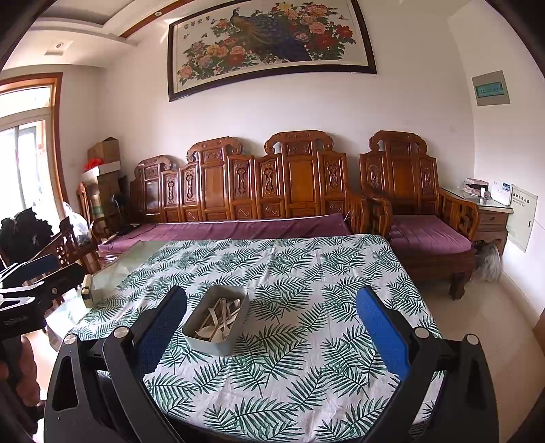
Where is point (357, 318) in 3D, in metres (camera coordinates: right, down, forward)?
(0.223, 0.227, 0.475)

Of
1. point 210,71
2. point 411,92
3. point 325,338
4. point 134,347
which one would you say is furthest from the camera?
point 210,71

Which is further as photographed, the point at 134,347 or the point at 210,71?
the point at 210,71

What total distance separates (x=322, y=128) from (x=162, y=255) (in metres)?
1.375

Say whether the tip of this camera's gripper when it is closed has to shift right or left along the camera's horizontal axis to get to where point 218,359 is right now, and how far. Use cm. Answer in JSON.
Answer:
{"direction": "left", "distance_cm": 12.2}

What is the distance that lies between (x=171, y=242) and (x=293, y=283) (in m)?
0.740

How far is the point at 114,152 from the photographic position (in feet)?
5.650

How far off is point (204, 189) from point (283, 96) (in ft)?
3.267

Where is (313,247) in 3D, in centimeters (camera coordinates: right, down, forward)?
(17.6, 7.3, 85.7)

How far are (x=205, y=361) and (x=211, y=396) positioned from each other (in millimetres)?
97

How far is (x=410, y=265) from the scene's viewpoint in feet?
3.028

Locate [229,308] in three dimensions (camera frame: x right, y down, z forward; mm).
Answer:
(-118, 220, 556)

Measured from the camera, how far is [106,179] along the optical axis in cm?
161.0

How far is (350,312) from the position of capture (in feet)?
1.632

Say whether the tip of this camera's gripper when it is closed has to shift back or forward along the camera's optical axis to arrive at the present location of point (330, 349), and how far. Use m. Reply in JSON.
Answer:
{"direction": "forward", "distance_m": 0.272}

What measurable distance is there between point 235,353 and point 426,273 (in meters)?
1.062

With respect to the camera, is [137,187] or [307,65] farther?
[137,187]

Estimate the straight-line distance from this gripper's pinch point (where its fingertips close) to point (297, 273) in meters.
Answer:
0.590

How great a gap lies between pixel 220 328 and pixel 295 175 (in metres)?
1.271

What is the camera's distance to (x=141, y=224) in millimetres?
1833

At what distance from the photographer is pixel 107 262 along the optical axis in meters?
1.438

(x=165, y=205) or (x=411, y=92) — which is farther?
(x=165, y=205)

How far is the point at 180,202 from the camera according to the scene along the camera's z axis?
1747 mm

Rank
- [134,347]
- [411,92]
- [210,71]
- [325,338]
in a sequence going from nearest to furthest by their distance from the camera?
[134,347]
[325,338]
[411,92]
[210,71]

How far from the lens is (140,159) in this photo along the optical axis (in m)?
1.785

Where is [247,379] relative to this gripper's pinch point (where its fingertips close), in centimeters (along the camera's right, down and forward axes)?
(-5.0, 27.0, 22.0)

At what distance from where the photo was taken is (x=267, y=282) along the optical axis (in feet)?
2.210
